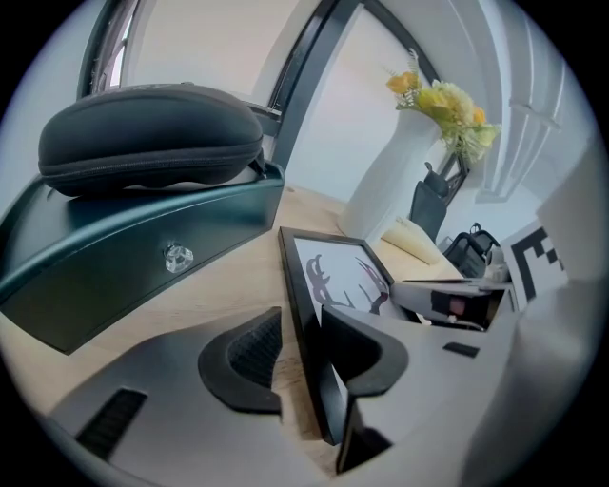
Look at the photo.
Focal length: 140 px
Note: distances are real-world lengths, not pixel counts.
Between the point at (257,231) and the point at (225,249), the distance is 2 in.
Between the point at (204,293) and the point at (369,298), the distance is 6 in.
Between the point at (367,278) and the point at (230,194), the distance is 6 in.
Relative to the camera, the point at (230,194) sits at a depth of 4 in.
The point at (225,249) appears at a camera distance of 5 in.
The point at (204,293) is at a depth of 4 in.
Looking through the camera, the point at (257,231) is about 6 in away.
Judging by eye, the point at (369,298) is 5 in from the camera.
